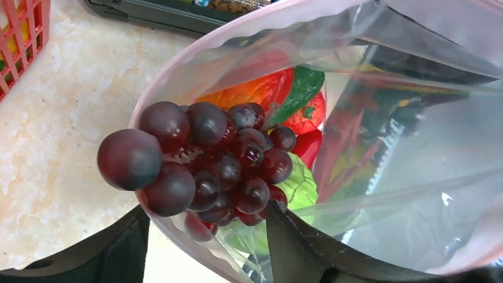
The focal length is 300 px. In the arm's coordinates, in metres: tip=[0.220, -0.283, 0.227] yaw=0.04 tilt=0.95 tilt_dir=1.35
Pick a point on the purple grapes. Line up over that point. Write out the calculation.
Purple grapes: pixel (209, 165)
Where the gripper would land: (210, 207)
Error right in the picture ≈ -0.004 m
Error up in the picture ≈ 0.020 m
Picture right, in the arm's axes = (cos(yaw), sin(yaw)) = (cos(0.04), sin(0.04)) = (0.999, 0.040)
Picture up, in the arm's axes = (-sin(yaw), cos(yaw)) = (-0.040, 0.999)
Move = error right * picture right + error up * picture up = -0.004 * (0.999, 0.040) + 0.020 * (-0.040, 0.999) = (-0.005, 0.020) m
Goal = tip + move = (0.220, -0.283) + (-0.005, 0.020) = (0.215, -0.263) m
Distance to move = sqrt((-0.005)^2 + 0.020^2) = 0.021 m
Lined up to begin with (within 0.02 m)? 0.021 >= 0.02, so no
